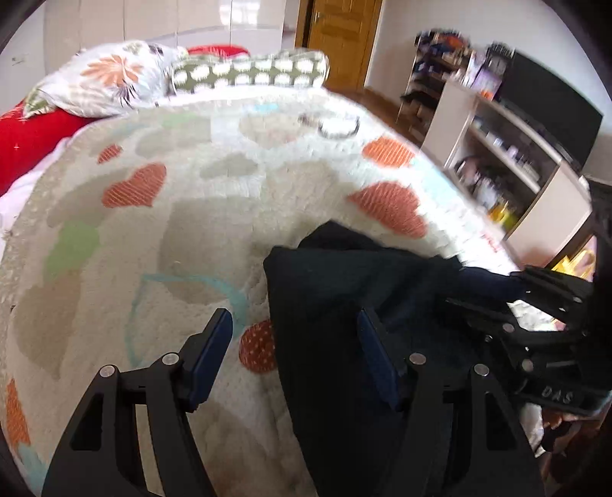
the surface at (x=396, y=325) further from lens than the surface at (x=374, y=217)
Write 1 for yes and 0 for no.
0
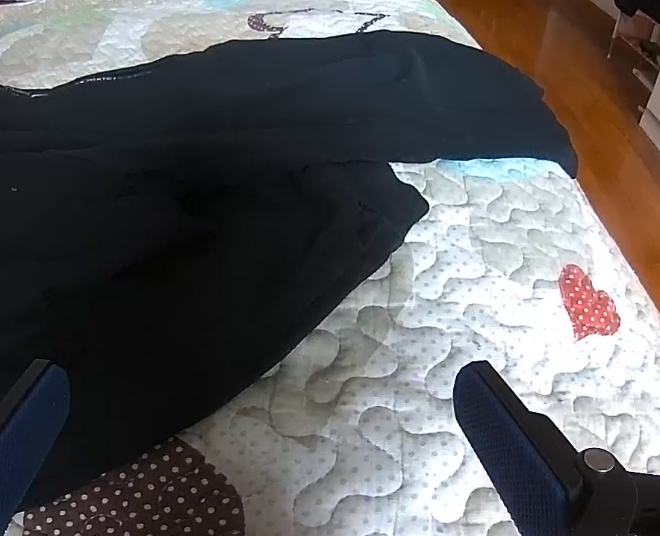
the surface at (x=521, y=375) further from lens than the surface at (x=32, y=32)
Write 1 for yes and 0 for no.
0
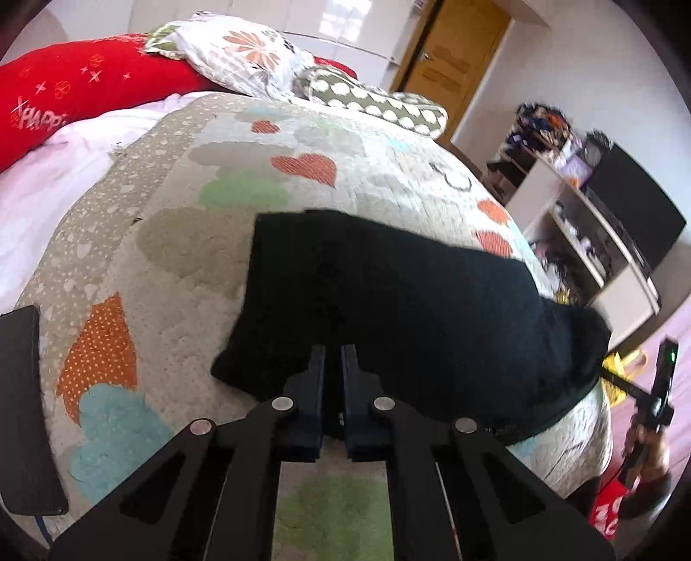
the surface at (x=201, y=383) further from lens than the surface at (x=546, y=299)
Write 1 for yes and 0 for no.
0
